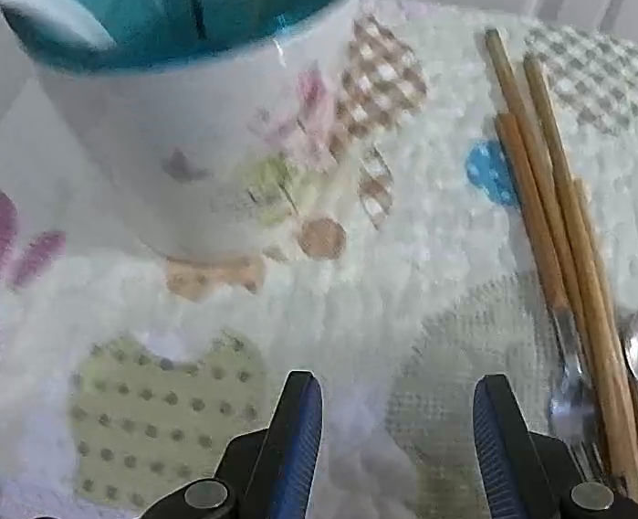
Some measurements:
<question>What distance separates the point at (400, 94) from the camera, in inches?</question>
<answer>About 11.2 in</answer>
<question>What depth does the camera see the point at (201, 48) at, in inches?</question>
<answer>About 5.2 in</answer>
<question>Tell me how far into the scene the point at (600, 427) sits, measured from the camera. Use inches.</question>
<answer>About 7.5 in</answer>
<question>the point at (166, 391) further than 6 in from cam
(Y/N)</question>
<answer>Y</answer>
